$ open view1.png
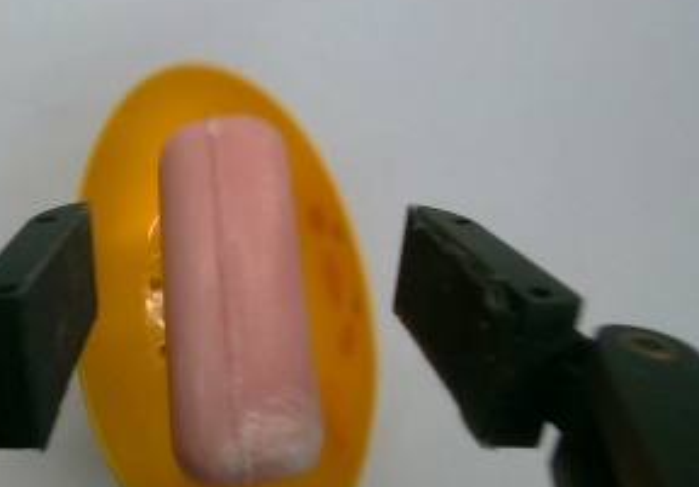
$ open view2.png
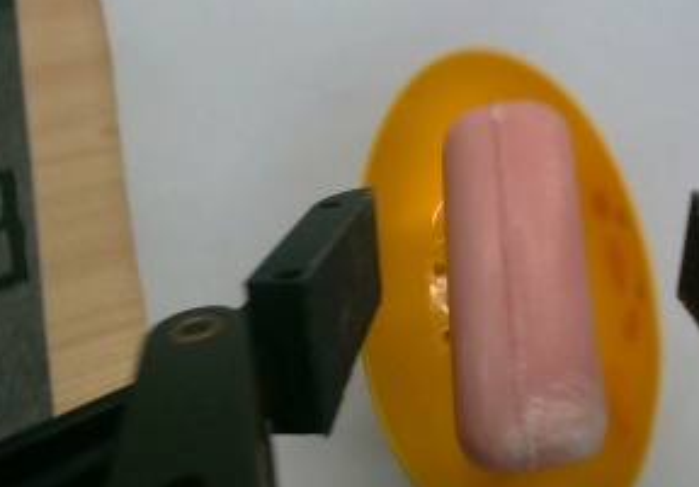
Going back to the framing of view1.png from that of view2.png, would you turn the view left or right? right
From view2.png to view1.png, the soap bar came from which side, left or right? right
